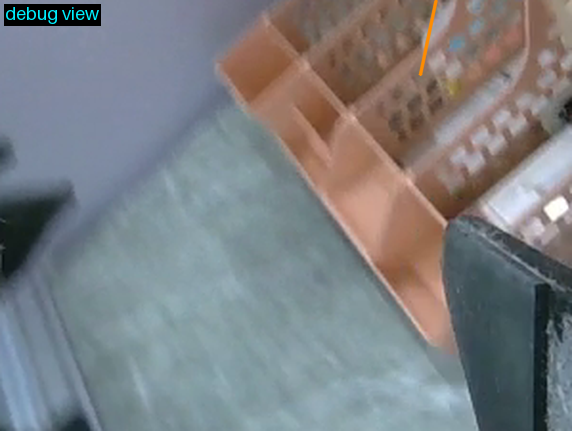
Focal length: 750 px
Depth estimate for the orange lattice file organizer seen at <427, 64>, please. 24.0 inches
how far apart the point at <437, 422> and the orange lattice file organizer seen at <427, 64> 10.8 inches
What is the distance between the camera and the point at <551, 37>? 20.1 inches
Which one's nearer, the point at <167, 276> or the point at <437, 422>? the point at <437, 422>
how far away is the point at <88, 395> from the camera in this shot 28.2 inches
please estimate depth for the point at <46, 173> 30.4 inches
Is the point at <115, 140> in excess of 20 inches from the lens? yes
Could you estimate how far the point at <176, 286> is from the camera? 28.3 inches
